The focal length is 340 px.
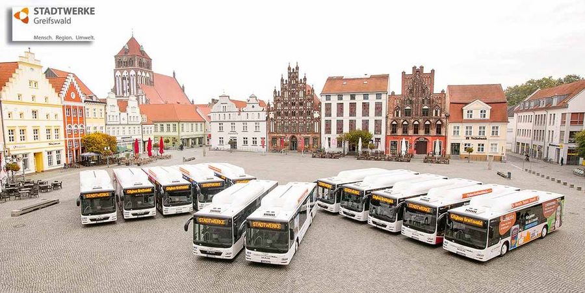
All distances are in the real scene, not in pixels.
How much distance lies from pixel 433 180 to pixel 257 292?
1346 cm

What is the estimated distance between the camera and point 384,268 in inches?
531

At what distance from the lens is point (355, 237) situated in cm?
1706

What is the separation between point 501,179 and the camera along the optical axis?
108 ft

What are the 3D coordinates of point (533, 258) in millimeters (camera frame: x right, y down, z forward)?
(10206, 4752, 14539)

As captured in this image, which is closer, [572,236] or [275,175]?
[572,236]

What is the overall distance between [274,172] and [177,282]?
24.9m

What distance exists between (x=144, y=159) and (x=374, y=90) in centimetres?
3626

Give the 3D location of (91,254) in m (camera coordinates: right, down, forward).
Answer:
(-8.61, 4.65, 14.73)

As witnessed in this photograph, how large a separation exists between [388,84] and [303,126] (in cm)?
1583

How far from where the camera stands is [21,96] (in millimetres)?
35969

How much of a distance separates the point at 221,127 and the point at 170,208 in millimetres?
47685

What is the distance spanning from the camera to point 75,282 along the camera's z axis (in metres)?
12.2

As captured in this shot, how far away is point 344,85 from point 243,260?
4837cm

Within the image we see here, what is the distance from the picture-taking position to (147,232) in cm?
1773

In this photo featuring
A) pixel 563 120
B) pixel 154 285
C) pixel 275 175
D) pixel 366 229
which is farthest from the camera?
pixel 563 120

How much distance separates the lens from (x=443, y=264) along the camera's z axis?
13.9 m

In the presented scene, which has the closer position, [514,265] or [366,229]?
[514,265]

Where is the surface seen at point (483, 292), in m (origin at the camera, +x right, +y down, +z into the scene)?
(6.51, 4.96, 11.71)

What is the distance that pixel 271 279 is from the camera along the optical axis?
41.3 ft

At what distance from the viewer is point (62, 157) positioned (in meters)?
41.7

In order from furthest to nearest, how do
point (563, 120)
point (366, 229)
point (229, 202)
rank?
point (563, 120) > point (366, 229) > point (229, 202)

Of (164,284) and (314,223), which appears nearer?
(164,284)
